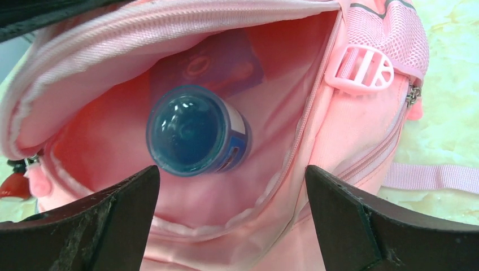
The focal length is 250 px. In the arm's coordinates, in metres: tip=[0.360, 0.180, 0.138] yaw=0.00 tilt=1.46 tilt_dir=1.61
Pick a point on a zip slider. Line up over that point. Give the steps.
Zip slider: pixel (413, 98)
Where the gripper would land: (271, 221)
Gap right in the image ~ 0.142 m
Gap up in the image ~ 0.081 m
Image right, in the arm's axes = (cos(yaw), sin(yaw)) = (cos(0.00), sin(0.00)) = (1.000, 0.000)
Image up, in the arm's axes = (-sin(yaw), cos(yaw)) = (0.000, 1.000)
Move = gap right * image right + gap up * image up = 0.142 * (1.000, 0.000) + 0.081 * (0.000, 1.000) = (0.142, 0.081) m
New position = tip + move = (0.360, 0.180) + (0.142, 0.081) = (0.502, 0.261) m
Distance to move = sqrt(0.142**2 + 0.081**2) = 0.163 m
Lined up to begin with (within 0.02 m)? 0.163 >= 0.02, so no
